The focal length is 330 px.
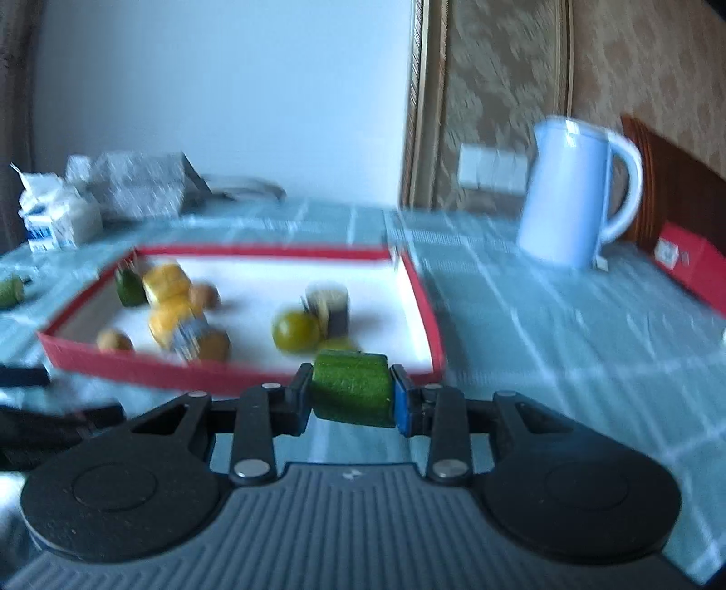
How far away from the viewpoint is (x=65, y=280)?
332 mm

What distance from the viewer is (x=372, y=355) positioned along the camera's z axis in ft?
0.447

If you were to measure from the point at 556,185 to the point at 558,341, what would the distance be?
293 mm

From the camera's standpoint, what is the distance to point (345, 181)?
0.779m

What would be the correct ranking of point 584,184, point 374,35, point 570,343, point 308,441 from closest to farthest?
point 308,441, point 570,343, point 584,184, point 374,35

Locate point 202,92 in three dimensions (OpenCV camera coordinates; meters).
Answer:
(-0.371, -0.492, 0.687)

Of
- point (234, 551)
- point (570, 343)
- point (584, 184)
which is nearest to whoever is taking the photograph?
point (234, 551)

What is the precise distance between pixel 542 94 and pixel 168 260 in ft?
2.764

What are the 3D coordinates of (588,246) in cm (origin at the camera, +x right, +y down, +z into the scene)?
(38.7, -6.9, 45.0)

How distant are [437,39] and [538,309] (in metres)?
0.611

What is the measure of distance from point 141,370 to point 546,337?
352mm

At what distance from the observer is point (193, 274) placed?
13.88 inches

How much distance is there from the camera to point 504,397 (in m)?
0.083

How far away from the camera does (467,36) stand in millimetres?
569

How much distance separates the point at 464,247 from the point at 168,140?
2.545 ft

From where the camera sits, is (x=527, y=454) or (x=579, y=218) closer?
(x=527, y=454)

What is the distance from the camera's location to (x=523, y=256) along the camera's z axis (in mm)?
496

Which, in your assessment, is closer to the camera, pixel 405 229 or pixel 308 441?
pixel 308 441

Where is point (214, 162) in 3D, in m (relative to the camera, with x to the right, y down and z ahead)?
(-0.343, -0.320, 0.770)

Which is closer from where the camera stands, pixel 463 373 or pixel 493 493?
pixel 493 493

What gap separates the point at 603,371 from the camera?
246 millimetres

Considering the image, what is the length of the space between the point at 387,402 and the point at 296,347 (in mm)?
137

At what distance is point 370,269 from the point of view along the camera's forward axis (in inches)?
14.65
